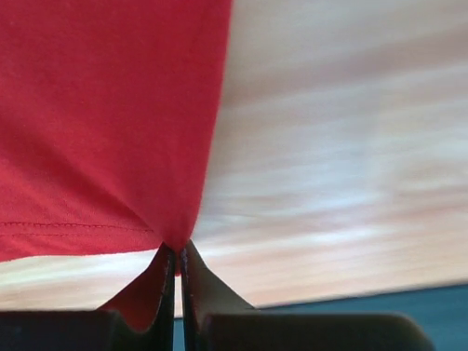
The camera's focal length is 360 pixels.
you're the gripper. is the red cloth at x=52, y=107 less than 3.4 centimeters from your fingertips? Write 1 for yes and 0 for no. 0
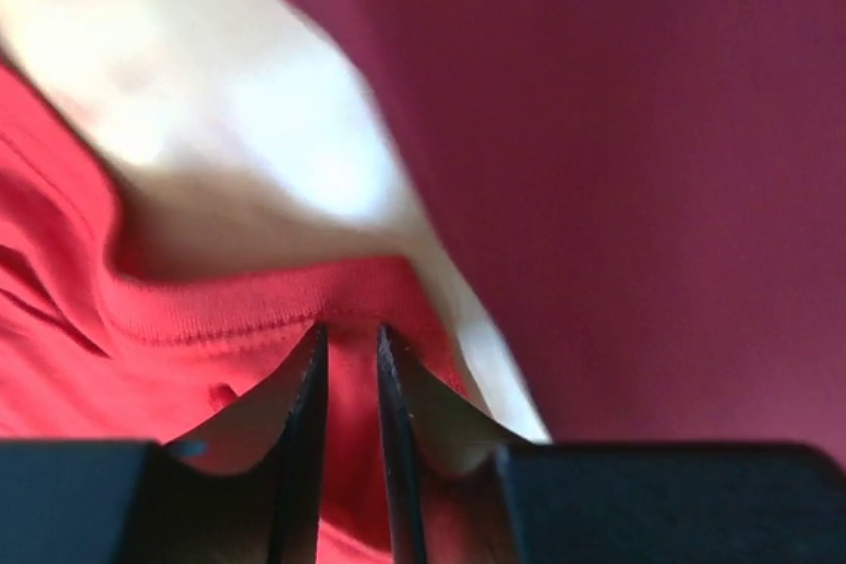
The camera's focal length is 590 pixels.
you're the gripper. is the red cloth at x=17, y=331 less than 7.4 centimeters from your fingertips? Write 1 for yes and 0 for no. 0
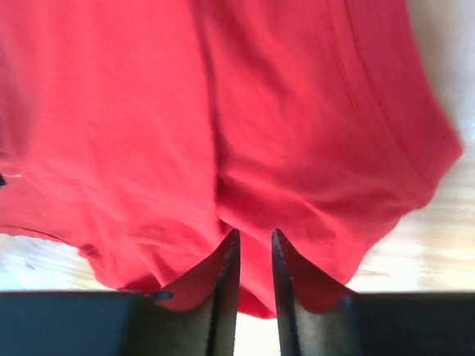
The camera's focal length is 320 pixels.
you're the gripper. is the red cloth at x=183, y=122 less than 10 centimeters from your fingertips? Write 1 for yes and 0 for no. 1
